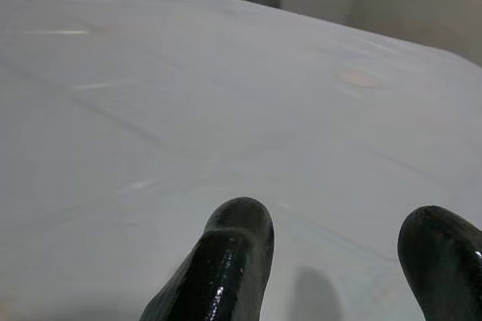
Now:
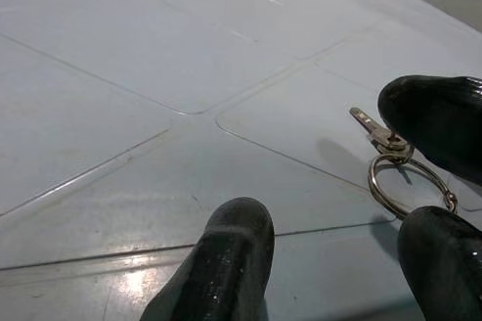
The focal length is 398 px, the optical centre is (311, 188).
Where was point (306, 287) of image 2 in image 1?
out of view
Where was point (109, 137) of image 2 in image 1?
[351, 293]
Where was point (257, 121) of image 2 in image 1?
hidden
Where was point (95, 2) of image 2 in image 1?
[293, 144]
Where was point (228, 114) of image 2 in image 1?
hidden
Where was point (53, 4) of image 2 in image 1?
[268, 150]
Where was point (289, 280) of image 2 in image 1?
out of view
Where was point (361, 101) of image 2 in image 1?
out of view
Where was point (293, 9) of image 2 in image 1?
[436, 130]
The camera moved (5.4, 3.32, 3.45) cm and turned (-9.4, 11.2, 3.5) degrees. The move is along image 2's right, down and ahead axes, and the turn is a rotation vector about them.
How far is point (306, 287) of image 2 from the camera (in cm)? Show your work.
Same point in image 1: out of view, so can't triangulate
Estimated depth ≈ 11.0 cm
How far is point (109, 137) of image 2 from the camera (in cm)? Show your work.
Same point in image 1: (351, 293)
Lens distortion: small
With the camera's turn undone = (351, 293) rotated by (9.4, -11.2, -3.5) degrees = (277, 225)
Parallax in x = 277 - 109 = 168 px
Pixels from centre = 277 - 311 = -34 px
Depth = (focal length · move right - pixels from centre · move ahead) / parallax = (398 · 5.4 - (-34) · 3.45) / 168 = (2149.2 - (-117.3)) / 168 = 2266.5 / 168 = 13.5 cm
